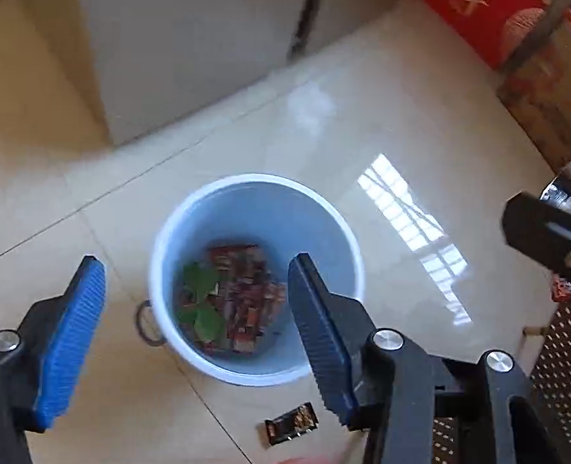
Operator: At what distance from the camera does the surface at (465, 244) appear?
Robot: 84.1 centimeters
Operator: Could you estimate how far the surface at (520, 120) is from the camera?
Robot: 100.2 centimeters
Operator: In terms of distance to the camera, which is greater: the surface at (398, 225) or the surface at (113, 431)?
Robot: the surface at (398, 225)
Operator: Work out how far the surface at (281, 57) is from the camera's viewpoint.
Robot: 79.2 centimeters
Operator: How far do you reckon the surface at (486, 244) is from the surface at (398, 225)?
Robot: 24.9 centimeters
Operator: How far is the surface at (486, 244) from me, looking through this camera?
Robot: 85.7 centimeters
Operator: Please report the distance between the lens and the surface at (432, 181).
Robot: 86.7 centimeters
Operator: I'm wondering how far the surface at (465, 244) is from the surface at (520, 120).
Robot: 46.8 centimeters
